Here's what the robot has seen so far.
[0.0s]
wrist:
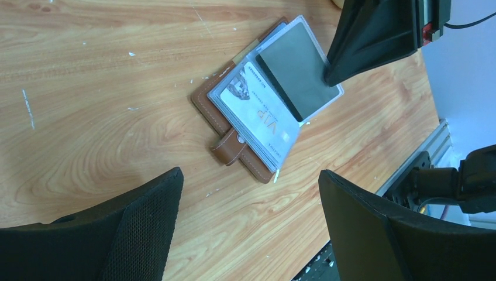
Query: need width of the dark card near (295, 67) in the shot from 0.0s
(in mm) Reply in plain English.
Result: The real width of the dark card near (295, 67) in the shot from 0.0s is roughly 56 millimeters.
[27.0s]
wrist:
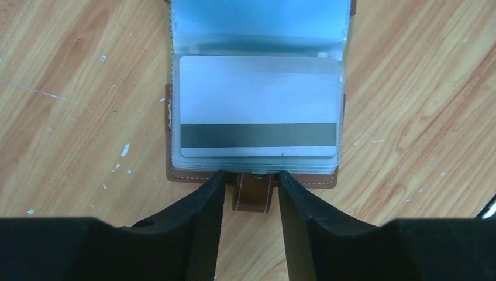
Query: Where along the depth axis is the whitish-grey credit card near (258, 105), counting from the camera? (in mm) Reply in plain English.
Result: Looking through the camera, the whitish-grey credit card near (258, 105) is about 136 millimeters away.
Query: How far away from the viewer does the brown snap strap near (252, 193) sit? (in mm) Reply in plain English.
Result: Relative to the camera, the brown snap strap near (252, 193) sits at a depth of 146 millimeters.
